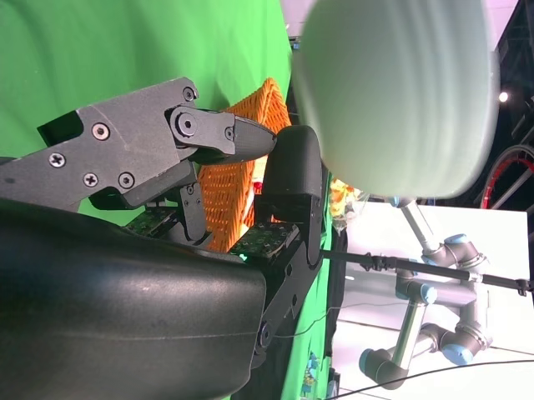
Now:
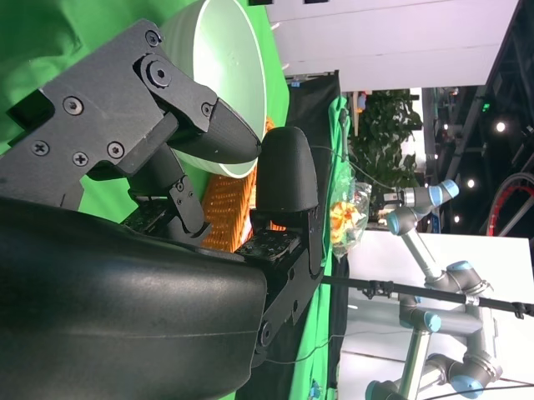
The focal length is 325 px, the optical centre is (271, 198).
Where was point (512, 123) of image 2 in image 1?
[515, 94]
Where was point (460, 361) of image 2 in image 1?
[453, 330]
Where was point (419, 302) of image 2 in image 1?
[416, 275]
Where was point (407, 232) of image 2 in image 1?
[407, 204]
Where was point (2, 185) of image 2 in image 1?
on the gripper
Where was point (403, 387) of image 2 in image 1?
[396, 356]
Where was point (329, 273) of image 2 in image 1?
[328, 248]
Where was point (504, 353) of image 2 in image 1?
[495, 323]
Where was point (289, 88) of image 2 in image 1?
[292, 50]
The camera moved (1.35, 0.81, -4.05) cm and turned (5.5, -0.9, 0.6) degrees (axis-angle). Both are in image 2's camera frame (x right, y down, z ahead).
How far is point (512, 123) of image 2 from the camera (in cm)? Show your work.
In image 1: (515, 94)
Lens distortion: small
Corrected for the turn = (515, 94) rotated by (-5.5, 0.9, -0.6) degrees = (516, 124)
Shift in x = 516 − 512 = 4 px, too small to triangulate
Depth ≈ 458.9 cm
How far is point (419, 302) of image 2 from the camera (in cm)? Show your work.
In image 1: (416, 275)
Lens distortion: small
Corrected for the turn = (416, 275) rotated by (-5.5, 0.9, -0.6) degrees = (427, 308)
Shift in x = 427 − 419 = 8 px, too small to triangulate
Depth ≈ 139.4 cm
